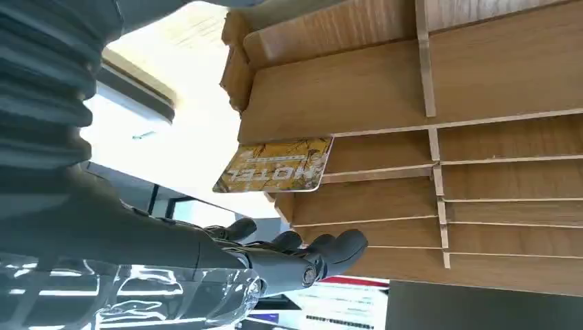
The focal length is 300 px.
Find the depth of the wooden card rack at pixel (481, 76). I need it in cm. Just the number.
12.3
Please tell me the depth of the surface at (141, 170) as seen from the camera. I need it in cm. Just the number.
47.9
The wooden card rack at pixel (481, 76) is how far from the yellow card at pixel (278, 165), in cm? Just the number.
9.5
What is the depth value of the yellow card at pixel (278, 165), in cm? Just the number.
14.1
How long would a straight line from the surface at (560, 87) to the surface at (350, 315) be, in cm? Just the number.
768.7
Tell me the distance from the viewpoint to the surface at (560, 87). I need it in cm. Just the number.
10.8
